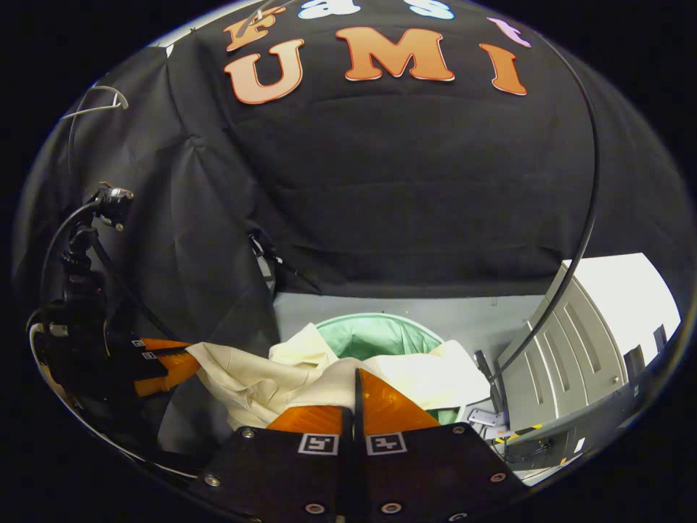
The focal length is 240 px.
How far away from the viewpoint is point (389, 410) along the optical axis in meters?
0.091

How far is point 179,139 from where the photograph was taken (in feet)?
1.902

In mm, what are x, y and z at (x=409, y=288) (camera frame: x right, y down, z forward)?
(303, 152, 1108)

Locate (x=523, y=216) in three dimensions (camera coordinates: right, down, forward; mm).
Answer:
(735, -222, 752)

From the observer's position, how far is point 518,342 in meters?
0.576

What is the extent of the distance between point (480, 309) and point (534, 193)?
0.660 metres

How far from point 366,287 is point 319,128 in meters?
0.851

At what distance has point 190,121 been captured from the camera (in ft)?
1.812

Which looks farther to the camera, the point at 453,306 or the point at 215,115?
the point at 453,306

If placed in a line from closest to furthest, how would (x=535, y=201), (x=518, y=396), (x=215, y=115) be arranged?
(x=518, y=396)
(x=215, y=115)
(x=535, y=201)

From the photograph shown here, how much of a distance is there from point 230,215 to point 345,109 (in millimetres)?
634

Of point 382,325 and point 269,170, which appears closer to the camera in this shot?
point 382,325

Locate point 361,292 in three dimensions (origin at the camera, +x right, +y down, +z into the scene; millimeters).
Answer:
(70, 182, 1192)

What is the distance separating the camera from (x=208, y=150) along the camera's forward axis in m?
0.652

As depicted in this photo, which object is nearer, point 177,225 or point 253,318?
point 177,225

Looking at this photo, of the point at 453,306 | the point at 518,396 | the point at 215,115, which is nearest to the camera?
the point at 518,396

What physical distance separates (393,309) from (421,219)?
20.30 inches

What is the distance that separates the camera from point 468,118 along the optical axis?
0.580 metres

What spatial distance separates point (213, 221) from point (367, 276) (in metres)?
0.763

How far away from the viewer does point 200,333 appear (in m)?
0.780

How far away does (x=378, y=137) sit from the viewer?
689mm

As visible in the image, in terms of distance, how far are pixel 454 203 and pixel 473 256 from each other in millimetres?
301

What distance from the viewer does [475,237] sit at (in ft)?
2.854
